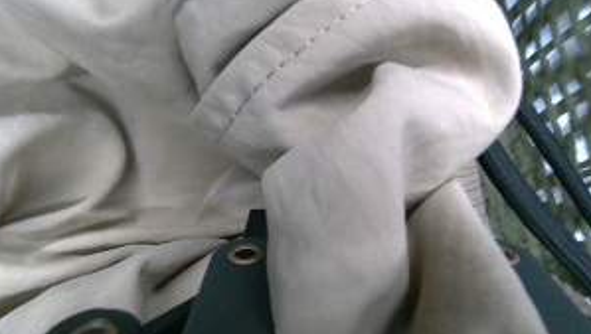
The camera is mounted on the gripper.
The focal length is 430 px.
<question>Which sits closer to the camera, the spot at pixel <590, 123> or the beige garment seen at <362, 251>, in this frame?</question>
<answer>the beige garment seen at <362, 251></answer>
